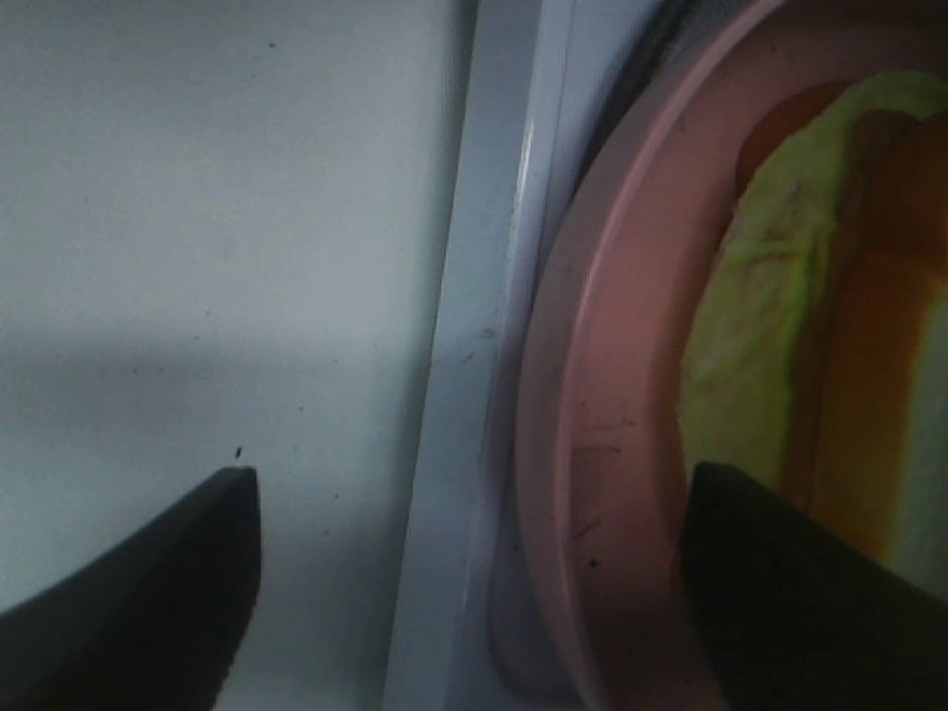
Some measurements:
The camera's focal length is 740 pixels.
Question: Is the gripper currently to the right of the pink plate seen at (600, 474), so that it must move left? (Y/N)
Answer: N

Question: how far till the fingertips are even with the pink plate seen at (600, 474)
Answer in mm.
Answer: 47 mm.

